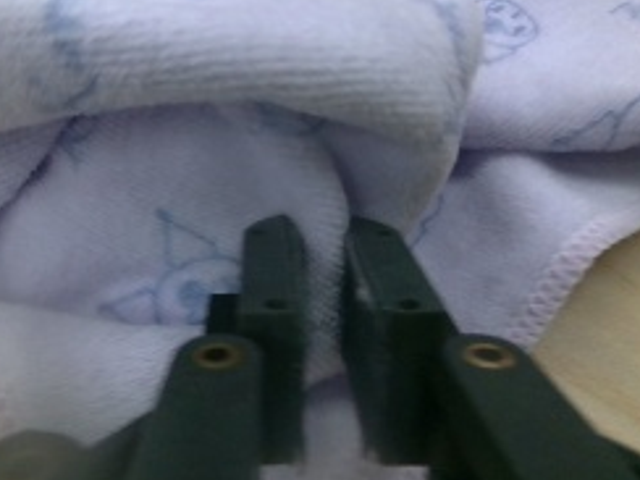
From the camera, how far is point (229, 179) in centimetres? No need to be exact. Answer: 11
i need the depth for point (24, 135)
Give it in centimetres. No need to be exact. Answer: 11
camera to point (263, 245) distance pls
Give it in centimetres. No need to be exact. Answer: 9
